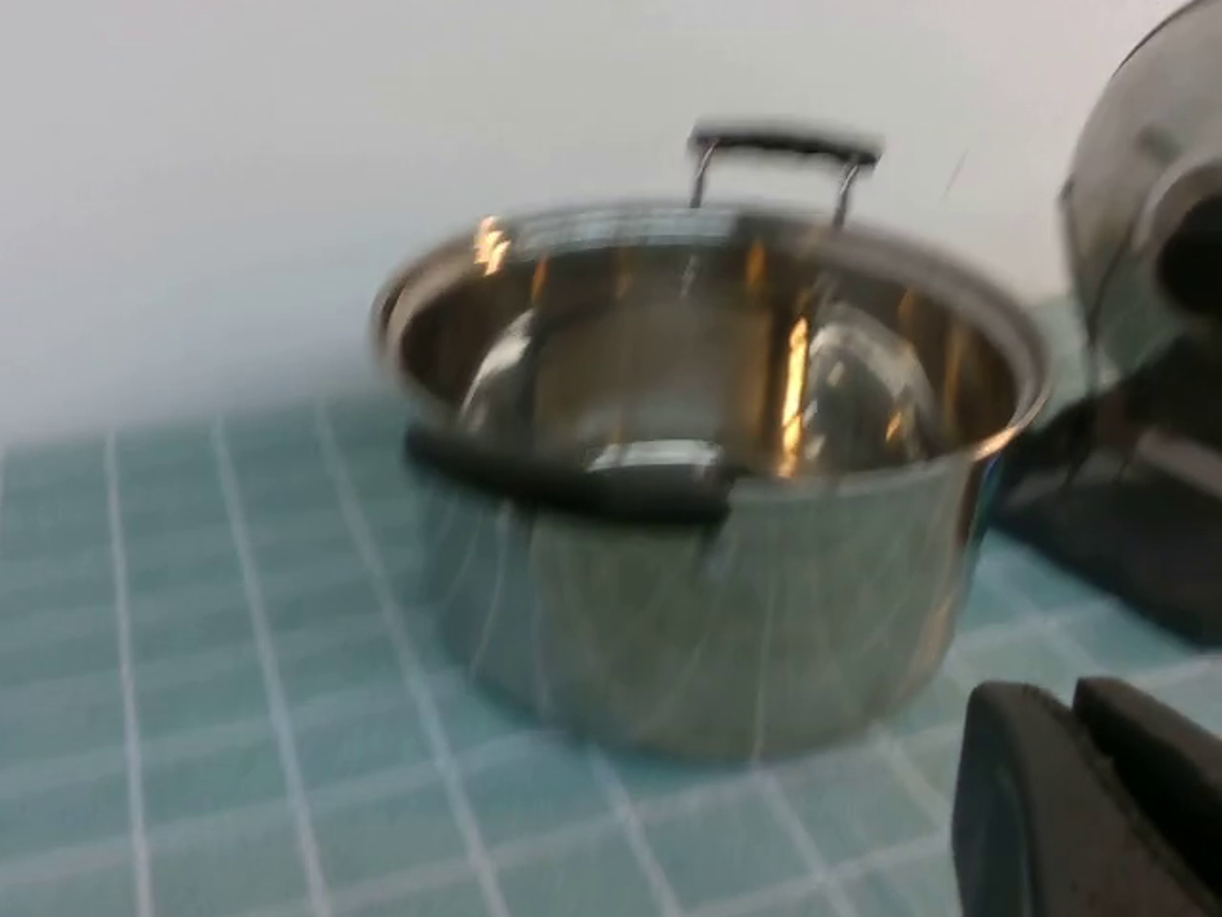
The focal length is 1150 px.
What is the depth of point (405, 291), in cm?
43.9
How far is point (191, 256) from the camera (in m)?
0.567
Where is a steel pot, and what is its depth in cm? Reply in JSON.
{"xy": [707, 438], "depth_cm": 55.8}
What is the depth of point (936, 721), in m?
0.431
